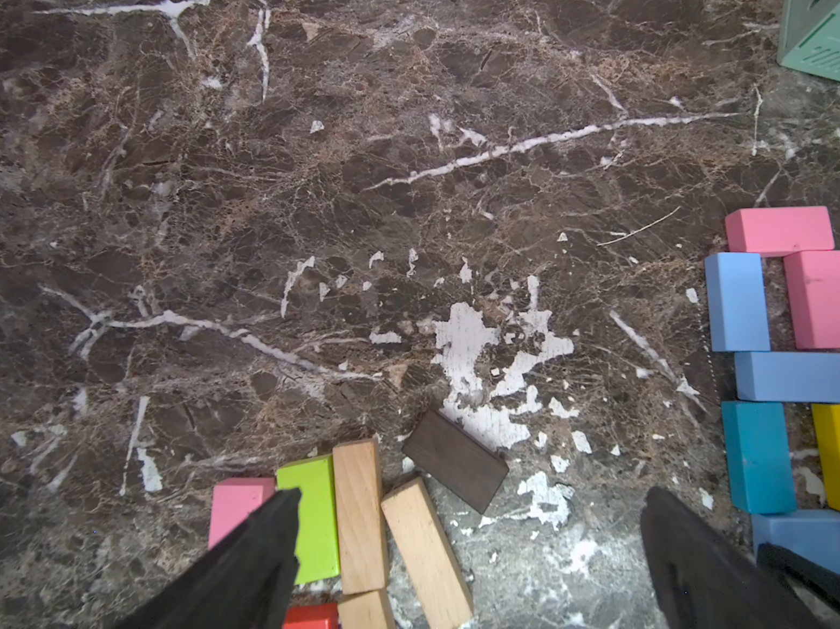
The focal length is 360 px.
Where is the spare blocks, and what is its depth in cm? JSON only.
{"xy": [357, 520], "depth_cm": 20.8}
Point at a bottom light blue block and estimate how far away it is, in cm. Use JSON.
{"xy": [811, 539], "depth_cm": 21.4}
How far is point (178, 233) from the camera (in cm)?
24.6
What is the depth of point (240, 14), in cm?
27.3
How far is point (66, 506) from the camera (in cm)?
21.9
